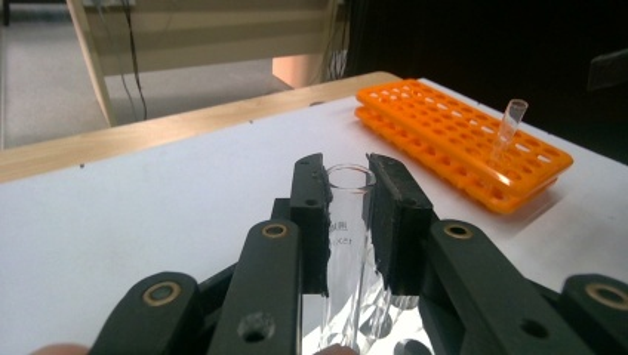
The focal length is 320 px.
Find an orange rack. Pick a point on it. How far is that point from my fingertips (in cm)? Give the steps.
Where the fingertips would meet: pixel (342, 183), depth: about 11.2 cm
Orange rack: pixel (443, 132), depth: about 37.3 cm
Ahead = object depth - fingertip depth = 37.3 - 11.2 = 26.1 cm
Right of the fingertips: about 14.1 cm
Down from the fingertips: about -5.5 cm
Distance = sqrt(ahead^2 + right^2 + down^2) = sqrt(26.1^2 + 14.1^2 + (-5.5)^2) = 30.2 cm
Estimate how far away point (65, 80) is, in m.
2.062
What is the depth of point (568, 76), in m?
0.914
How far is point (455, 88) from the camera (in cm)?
123.3
